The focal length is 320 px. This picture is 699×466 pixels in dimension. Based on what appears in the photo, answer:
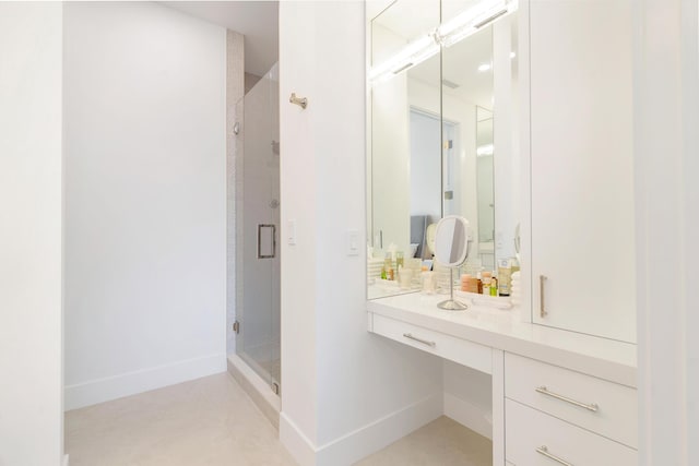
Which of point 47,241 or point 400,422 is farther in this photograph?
point 400,422

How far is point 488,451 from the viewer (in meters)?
1.65

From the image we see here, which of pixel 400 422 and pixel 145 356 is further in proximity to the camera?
pixel 145 356

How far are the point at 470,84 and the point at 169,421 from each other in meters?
2.66

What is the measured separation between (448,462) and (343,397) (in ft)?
2.04

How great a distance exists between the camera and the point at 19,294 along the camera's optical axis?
3.82ft

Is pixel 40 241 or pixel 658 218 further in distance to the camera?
pixel 40 241

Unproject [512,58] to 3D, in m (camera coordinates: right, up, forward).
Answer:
(0.82, 0.88, 1.59)

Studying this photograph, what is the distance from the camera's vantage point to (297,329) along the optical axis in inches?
63.6

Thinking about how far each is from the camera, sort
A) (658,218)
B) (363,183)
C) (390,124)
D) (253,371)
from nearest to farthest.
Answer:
(658,218)
(363,183)
(390,124)
(253,371)

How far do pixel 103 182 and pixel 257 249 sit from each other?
1138 millimetres

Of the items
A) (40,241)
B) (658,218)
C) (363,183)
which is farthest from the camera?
(363,183)

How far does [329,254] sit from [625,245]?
43.2 inches

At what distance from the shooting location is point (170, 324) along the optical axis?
2.44 metres

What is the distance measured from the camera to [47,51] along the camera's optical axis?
4.00ft

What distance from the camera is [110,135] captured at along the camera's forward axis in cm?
224

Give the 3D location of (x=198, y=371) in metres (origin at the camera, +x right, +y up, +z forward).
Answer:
(-1.20, -1.10, 2.52)

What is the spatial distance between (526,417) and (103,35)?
129 inches

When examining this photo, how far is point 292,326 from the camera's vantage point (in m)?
1.67

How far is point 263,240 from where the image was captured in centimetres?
240

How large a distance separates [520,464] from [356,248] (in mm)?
1036

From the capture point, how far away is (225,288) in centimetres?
269

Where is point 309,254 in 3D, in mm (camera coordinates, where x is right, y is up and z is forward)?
(-191, -104, 1515)
